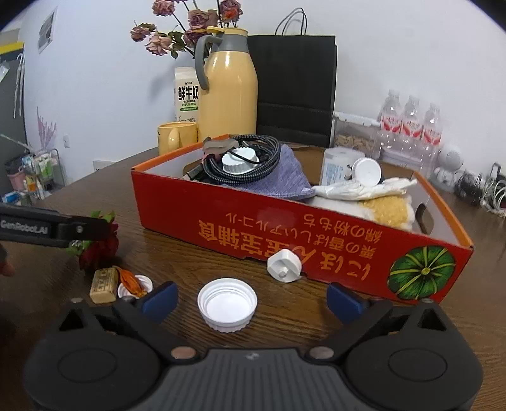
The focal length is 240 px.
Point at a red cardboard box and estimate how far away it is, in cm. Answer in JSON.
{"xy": [285, 228], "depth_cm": 17.5}
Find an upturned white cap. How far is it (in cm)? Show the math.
Location: (227, 303)
Edges: (197, 305), (257, 305)
Span in the image = 257 - 197 = 60 px
True span: about 4.0 cm
Depth = focal length * true span / span in the image = 240 * 4.0 / 60 = 16.0 cm
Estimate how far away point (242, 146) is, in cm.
25.7
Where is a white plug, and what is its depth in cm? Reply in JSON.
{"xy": [285, 265], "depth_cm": 18.4}
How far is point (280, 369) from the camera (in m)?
0.050
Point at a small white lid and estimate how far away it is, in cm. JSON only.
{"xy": [144, 282], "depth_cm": 16.9}
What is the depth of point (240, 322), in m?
0.144
